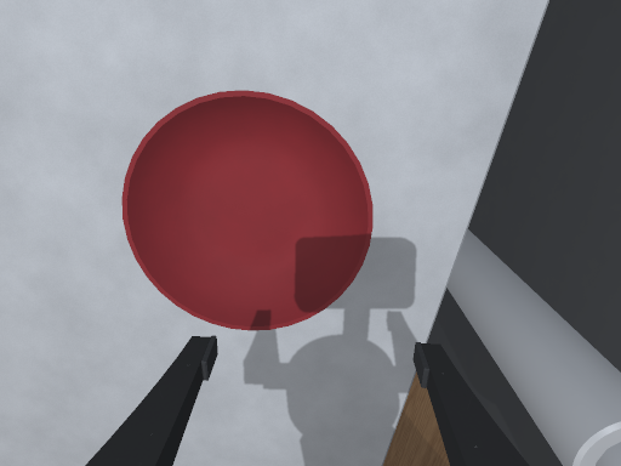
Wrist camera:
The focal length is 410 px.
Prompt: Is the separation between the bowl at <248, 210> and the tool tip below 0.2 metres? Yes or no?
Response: Yes.

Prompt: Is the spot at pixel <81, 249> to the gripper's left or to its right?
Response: Left.

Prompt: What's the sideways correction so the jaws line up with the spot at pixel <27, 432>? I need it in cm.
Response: Left by 24.2 centimetres.

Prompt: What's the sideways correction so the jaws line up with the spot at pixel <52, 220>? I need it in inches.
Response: Left by 7.1 inches.

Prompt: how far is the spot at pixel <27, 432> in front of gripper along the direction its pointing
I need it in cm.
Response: About 12.6 centimetres.

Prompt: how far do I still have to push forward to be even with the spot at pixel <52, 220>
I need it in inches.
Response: About 5.4 inches.

